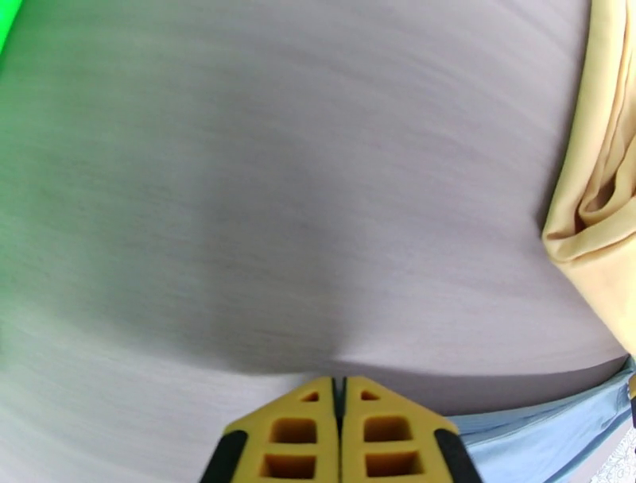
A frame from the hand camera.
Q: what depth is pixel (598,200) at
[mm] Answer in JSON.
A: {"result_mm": 100}
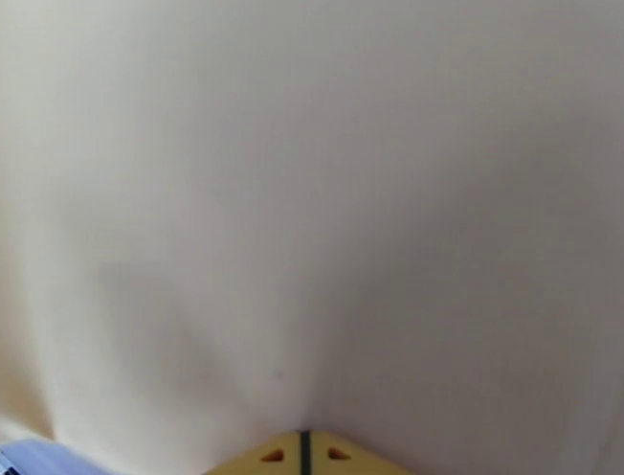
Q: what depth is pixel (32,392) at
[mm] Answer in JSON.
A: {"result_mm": 155}
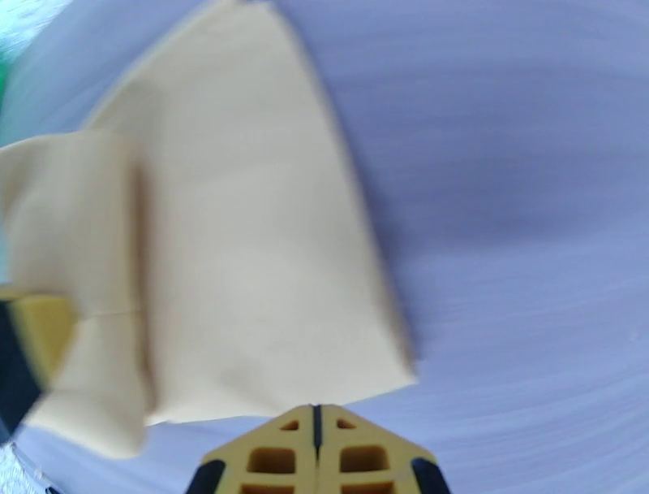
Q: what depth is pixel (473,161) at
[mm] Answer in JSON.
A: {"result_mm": 150}
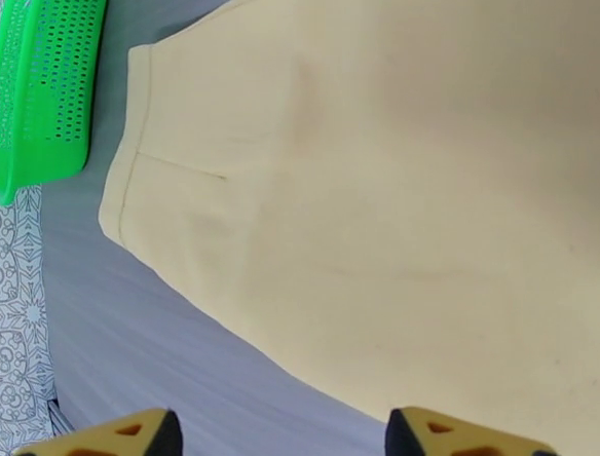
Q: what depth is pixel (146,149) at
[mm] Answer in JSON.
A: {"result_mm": 332}
